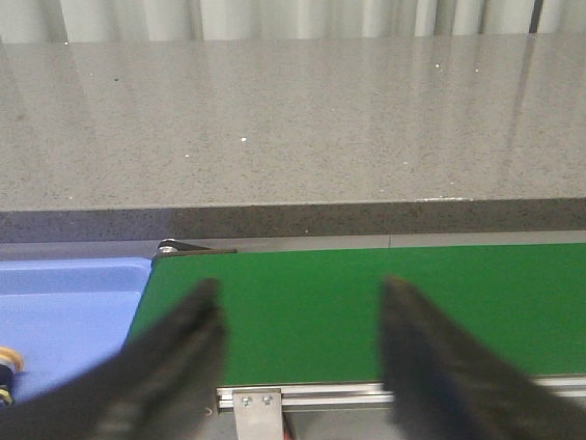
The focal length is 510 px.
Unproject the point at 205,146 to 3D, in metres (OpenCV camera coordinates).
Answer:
(-0.107, -0.090, 0.626)

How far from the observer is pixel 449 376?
0.260ft

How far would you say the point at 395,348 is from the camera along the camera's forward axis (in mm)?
104

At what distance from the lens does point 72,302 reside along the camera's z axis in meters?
0.54

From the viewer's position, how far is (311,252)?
47.7 centimetres

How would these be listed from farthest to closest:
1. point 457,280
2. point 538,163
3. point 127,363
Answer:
1. point 538,163
2. point 457,280
3. point 127,363

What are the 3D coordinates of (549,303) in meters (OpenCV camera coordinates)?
(0.208, 0.068, 0.413)

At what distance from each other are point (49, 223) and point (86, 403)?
503 mm

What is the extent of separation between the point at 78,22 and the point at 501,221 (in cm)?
91.8

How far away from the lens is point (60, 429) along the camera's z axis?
65 mm

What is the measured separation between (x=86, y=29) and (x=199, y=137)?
569 mm

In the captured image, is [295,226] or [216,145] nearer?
[295,226]

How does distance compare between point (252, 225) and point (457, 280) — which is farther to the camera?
point (252, 225)

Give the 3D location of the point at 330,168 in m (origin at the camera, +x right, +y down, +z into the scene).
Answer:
(0.042, -0.058, 0.569)

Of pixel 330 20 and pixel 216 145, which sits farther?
pixel 330 20

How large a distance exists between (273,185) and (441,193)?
17.4 cm

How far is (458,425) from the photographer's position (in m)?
0.08

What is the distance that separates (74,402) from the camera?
7.1 cm

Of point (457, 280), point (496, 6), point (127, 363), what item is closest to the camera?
point (127, 363)

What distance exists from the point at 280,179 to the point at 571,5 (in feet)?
2.80

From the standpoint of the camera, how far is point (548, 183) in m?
0.53

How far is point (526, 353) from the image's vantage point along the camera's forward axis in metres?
0.37

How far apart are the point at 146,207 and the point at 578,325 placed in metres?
0.40
